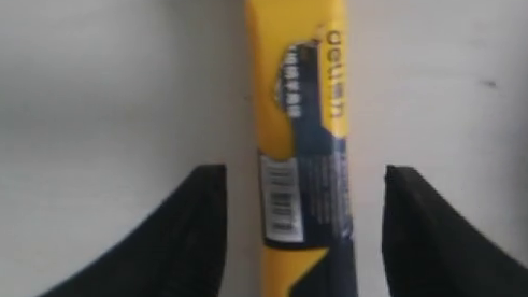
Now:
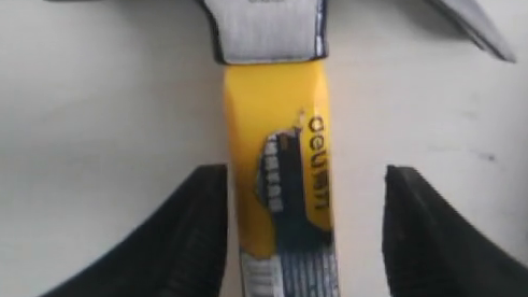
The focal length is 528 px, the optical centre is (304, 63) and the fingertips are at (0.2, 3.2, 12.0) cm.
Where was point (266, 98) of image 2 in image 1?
[286, 10]
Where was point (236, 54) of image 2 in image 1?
out of view
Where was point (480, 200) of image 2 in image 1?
[479, 124]
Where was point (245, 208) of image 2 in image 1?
[266, 113]
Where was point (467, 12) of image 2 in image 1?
out of view
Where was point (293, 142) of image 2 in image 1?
[311, 53]
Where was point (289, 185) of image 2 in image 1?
[307, 94]
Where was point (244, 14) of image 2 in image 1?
out of view
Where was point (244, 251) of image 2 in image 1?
[264, 154]
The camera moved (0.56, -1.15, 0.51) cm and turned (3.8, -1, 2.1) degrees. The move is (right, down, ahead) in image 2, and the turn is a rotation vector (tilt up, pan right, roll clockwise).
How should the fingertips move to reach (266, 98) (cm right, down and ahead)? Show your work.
In image 1: (286, 10)
Lens distortion: small
Corrected for the turn = (286, 10) rotated by (-3.8, 1, -2.1) degrees = (294, 46)
Shift in y = 46 - 98 = -52 px
Pixels from centre = 46 - 63 = -17 px
Depth = (focal length * move down - pixels from centre * move ahead) / shift = (528 * (-1.15) - (-17) * 0.51) / (-52) = (-607.2 - (-8.67)) / (-52) = -598.53 / (-52) = 11.5 cm
Right of the camera = (x - centre x) * depth / focal length = (266 - 304) * 11.5 / 528 = -0.8 cm
Down from the camera = (y - centre y) * depth / focal length = (98 - 63) * 11.5 / 528 = 0.8 cm
From the fingertips = (right, down, depth) - fingertips = (-0.8, 0.8, 11.5) - (0.2, 3.2, 12.0) = (-1.0, -2.4, -0.5) cm
Between the fingers? no
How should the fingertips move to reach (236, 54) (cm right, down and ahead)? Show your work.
In image 1: out of view, so can't triangulate
Depth ≈ 11.0 cm
Right of the camera = (x - centre x) * depth / focal length = (236 - 304) * 11.0 / 528 = -1.4 cm
Down from the camera = (y - centre y) * depth / focal length = (54 - 63) * 11.0 / 528 = -0.2 cm
From the fingertips = (right, down, depth) - fingertips = (-1.4, -0.2, 11.0) - (0.2, 3.2, 12.0) = (-1.6, -3.4, -1.0) cm
Between the fingers? no
